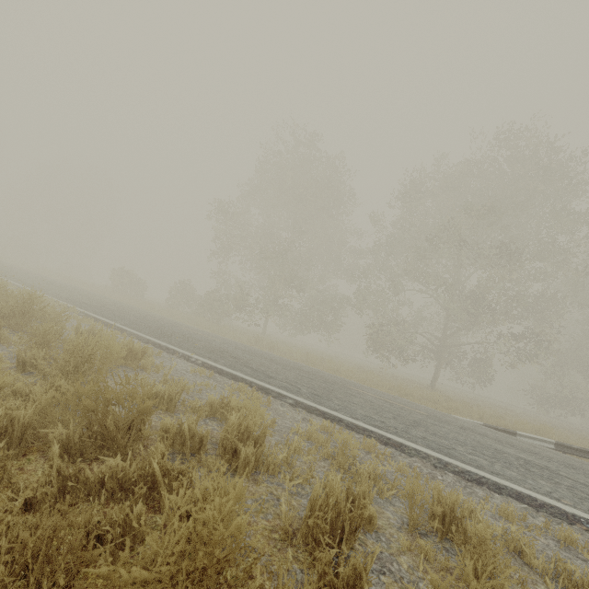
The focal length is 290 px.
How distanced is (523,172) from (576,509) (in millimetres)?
18949

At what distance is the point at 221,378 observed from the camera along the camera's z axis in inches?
242

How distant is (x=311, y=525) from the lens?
1881 millimetres

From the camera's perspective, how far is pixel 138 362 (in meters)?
5.12

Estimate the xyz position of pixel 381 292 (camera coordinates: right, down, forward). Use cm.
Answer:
(657, -17, 2225)

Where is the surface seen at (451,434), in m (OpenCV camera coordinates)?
(3.31, 2.96, 6.21)

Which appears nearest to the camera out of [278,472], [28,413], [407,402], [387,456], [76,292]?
[28,413]

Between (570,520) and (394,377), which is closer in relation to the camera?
(570,520)

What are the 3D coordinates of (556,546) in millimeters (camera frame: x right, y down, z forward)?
(2744, 2638, 3086)

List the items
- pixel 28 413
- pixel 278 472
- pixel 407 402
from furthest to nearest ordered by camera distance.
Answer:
pixel 407 402 → pixel 278 472 → pixel 28 413

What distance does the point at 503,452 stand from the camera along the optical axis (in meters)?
5.95

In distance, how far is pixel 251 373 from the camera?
691 cm

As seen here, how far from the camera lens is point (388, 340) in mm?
20250

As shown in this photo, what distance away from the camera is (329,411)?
546 cm

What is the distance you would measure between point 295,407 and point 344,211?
2154 cm

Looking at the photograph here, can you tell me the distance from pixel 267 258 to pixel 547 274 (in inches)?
701

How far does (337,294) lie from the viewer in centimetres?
2884

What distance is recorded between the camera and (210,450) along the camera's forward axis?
2.95 metres

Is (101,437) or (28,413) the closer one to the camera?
(28,413)

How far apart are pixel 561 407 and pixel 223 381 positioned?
31.6 m

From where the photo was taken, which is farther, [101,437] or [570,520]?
[570,520]

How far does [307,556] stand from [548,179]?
2165 cm
